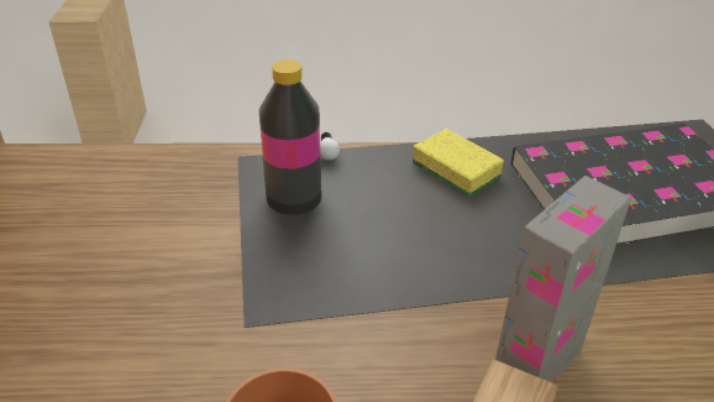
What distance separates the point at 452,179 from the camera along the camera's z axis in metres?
0.795

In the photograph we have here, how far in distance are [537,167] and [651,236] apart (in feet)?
0.475

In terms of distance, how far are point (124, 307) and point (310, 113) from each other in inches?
10.34

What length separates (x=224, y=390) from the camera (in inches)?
22.98

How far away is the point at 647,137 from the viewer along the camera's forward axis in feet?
2.765

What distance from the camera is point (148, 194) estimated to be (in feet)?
2.585

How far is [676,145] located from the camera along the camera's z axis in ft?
2.725

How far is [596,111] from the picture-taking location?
2.626 m

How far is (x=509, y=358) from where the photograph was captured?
0.557 meters

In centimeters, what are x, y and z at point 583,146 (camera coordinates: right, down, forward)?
(27.9, -6.7, 82.6)

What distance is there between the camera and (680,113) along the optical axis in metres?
2.627

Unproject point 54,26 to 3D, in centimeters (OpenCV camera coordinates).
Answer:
(-91.2, -52.7, 204.0)

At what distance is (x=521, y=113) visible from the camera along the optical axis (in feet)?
8.567

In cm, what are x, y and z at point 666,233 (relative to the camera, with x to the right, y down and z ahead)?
(34.0, 3.5, 74.0)
